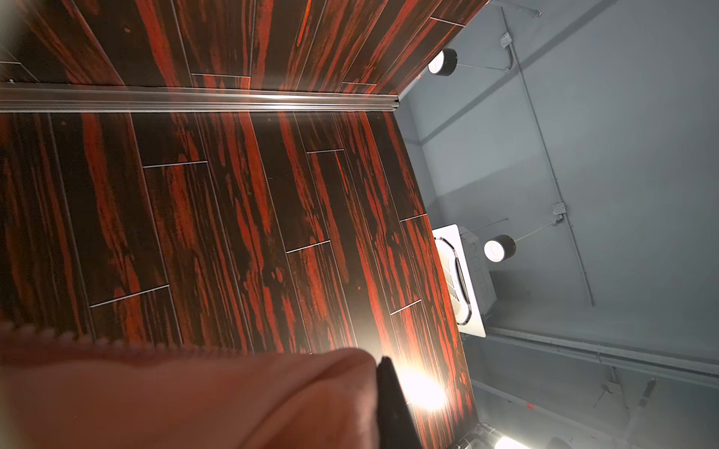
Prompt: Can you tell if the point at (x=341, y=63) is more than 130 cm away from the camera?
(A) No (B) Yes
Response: A

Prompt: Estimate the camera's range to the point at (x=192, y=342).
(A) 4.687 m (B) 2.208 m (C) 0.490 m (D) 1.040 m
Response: C

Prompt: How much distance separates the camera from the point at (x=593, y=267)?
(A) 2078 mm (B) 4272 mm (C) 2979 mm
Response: A

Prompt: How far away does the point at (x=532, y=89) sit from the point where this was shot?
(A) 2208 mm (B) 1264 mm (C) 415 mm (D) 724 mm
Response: A

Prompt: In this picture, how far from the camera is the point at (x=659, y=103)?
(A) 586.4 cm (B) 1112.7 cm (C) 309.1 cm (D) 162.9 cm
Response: D

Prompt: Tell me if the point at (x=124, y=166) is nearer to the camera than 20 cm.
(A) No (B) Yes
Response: A

